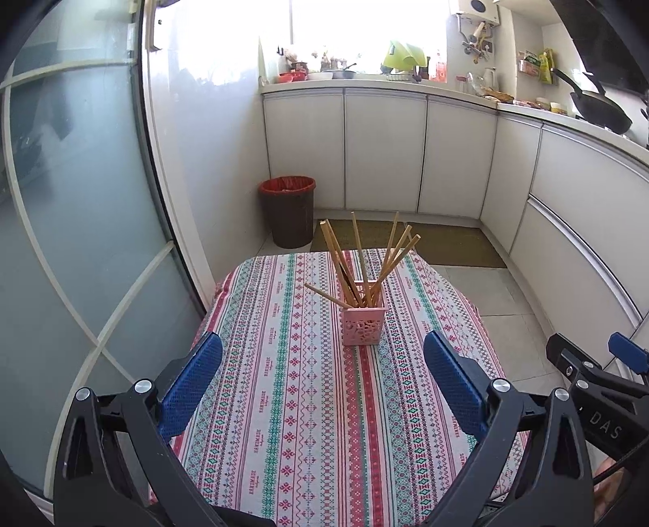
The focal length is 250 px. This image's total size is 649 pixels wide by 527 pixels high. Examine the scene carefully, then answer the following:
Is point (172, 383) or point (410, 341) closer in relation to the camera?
point (172, 383)

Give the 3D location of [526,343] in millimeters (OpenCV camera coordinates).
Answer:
(744, 290, 666)

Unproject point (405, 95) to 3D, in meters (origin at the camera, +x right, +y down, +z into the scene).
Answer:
(0.382, -0.799, 0.938)

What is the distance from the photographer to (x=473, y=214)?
4.142 ft

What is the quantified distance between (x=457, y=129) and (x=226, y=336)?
1305 millimetres

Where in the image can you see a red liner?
[292, 184]

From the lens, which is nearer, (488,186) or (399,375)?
(399,375)

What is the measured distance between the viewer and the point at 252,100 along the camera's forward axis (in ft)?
3.031

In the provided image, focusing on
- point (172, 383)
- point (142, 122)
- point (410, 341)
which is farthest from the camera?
point (410, 341)

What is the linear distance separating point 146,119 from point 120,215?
0.550 ft

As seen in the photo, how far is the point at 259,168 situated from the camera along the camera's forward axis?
3.687 feet

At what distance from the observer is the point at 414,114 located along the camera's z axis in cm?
98.7

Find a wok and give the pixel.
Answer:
(600, 108)

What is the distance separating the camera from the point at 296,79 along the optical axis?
3.392 ft

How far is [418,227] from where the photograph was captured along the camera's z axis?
4.394 ft

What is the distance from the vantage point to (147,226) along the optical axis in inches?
14.21

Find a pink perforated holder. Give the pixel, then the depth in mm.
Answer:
(363, 325), 418 mm

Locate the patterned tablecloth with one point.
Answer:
(292, 405)

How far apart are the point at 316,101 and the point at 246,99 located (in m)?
0.342

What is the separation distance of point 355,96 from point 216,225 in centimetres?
85.5

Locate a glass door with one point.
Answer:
(73, 203)

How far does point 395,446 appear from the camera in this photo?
11.43 inches
